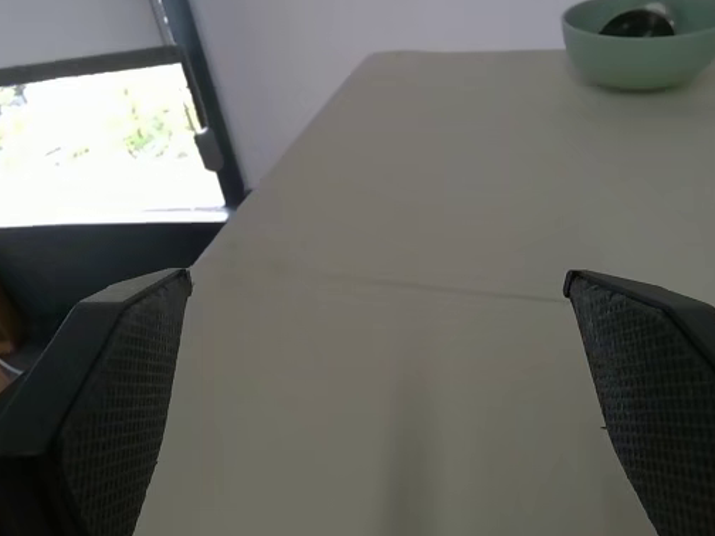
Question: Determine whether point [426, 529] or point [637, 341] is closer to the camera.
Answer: Point [637, 341]

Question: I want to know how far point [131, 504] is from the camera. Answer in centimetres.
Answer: Approximately 7.0 centimeters

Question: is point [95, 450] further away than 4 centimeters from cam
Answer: Yep

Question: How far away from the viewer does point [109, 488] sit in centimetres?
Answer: Approximately 6.5 centimeters

